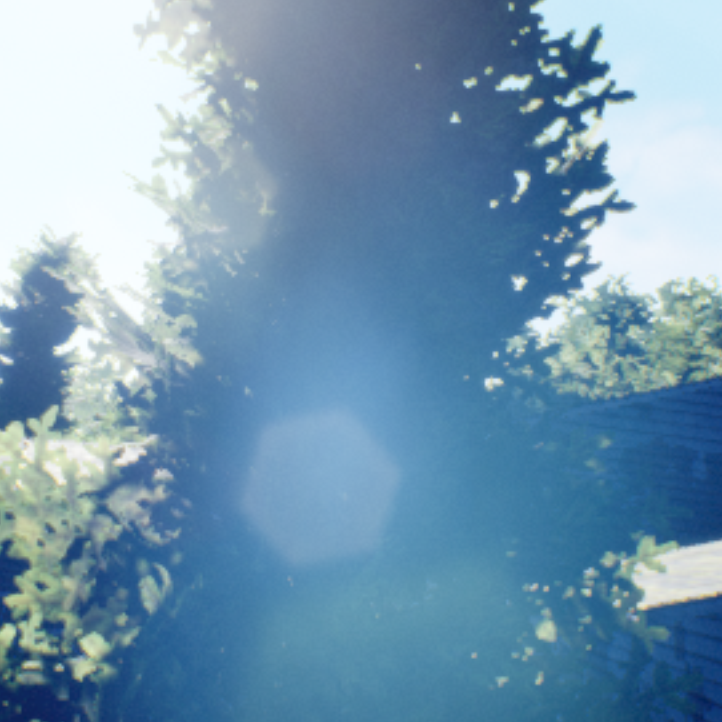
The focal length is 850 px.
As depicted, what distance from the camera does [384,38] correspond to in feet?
29.1

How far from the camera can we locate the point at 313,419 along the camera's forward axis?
342 inches

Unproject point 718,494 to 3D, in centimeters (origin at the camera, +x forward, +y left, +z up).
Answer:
(2067, -795, -294)

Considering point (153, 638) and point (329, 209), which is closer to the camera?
point (153, 638)

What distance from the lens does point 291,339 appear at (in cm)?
820

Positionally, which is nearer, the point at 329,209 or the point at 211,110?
the point at 329,209

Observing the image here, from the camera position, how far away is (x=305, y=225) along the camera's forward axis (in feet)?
27.8

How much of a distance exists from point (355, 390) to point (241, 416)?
3.76 ft

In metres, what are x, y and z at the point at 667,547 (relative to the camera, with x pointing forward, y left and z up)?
(9.15, -3.02, -1.85)

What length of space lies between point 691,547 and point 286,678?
12172 millimetres

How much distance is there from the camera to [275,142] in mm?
8351

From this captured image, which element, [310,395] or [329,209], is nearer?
[329,209]

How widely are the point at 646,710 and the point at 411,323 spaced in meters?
3.82

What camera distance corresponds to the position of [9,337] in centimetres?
3972

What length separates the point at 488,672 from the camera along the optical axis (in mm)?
6470

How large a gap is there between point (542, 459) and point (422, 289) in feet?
8.77

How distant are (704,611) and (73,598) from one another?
22.0 feet

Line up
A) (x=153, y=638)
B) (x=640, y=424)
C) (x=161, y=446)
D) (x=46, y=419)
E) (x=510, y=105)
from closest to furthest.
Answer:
(x=153, y=638) → (x=46, y=419) → (x=510, y=105) → (x=161, y=446) → (x=640, y=424)

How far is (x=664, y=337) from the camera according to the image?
4960cm

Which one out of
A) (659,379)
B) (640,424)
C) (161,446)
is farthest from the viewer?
(659,379)

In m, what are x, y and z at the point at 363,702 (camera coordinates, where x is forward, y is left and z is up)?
(7.48, 0.02, -2.88)

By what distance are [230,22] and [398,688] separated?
6.97 m

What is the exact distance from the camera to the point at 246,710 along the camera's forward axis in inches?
273
